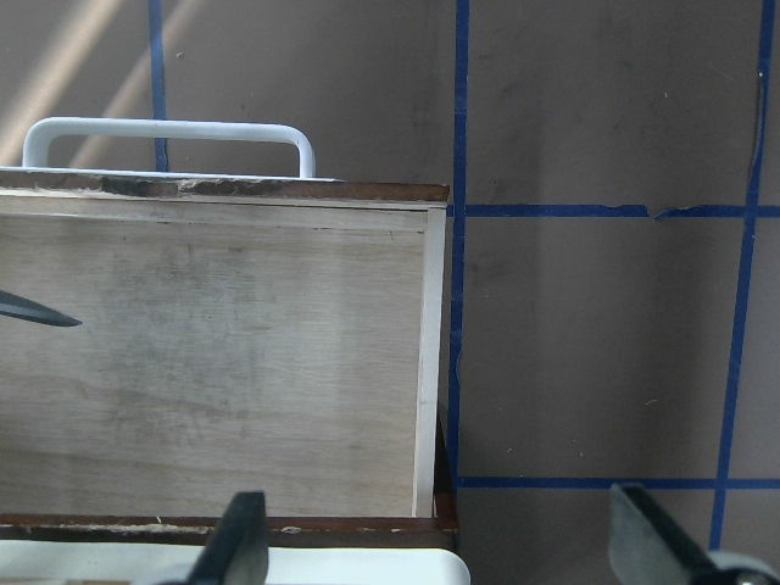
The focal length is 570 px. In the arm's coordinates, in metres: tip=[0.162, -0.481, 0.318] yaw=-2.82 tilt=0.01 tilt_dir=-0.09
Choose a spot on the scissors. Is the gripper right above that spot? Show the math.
Scissors: at (17, 307)
Where the gripper would land: (420, 369)
Offset right in the image ≈ -0.206 m
Offset up in the image ≈ 0.043 m
Image right, in the arm's axes = (cos(yaw), sin(yaw)) = (cos(-2.82), sin(-2.82)) = (-0.949, -0.316)
Image up, in the arm's axes = (-sin(yaw), cos(yaw)) = (0.316, -0.949)
Move = offset right × image right + offset up × image up = -0.206 × (-0.949, -0.316) + 0.043 × (0.316, -0.949) = (0.209, 0.024) m
Goal = tip + move = (0.162, -0.481) + (0.209, 0.024) = (0.371, -0.457) m
Length of the move = √(0.209² + 0.024²) = 0.210 m
Lined up (within 0.02 m)? 0.210 ≥ 0.02, so no
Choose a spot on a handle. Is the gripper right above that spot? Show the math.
Handle: at (46, 128)
Where the gripper would land: (420, 369)
Offset right in the image ≈ -0.207 m
Offset up in the image ≈ 0.141 m
Image right, in the arm's axes = (cos(yaw), sin(yaw)) = (cos(-2.82), sin(-2.82)) = (-0.949, -0.316)
Image up, in the arm's axes = (-sin(yaw), cos(yaw)) = (0.316, -0.949)
Move = offset right × image right + offset up × image up = -0.207 × (-0.949, -0.316) + 0.141 × (0.316, -0.949) = (0.241, -0.068) m
Goal = tip + move = (0.162, -0.481) + (0.241, -0.068) = (0.403, -0.549) m
Length of the move = √(0.241² + (-0.068)²) = 0.250 m
Lined up (within 0.02 m)? 0.250 ≥ 0.02, so no
